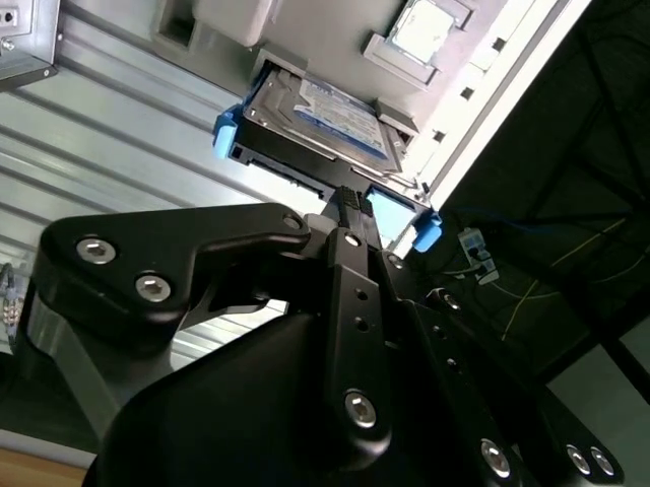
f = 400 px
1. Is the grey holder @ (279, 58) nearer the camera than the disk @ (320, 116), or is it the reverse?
The disk is the nearer one.
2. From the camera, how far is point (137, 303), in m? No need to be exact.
Around 0.07 metres.
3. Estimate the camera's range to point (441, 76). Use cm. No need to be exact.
Looks like 30 centimetres.
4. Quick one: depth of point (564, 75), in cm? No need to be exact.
Somewhere near 106 centimetres.
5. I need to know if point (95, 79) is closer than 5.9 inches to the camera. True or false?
false
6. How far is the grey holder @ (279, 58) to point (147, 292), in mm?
That's roughly 236 millimetres.
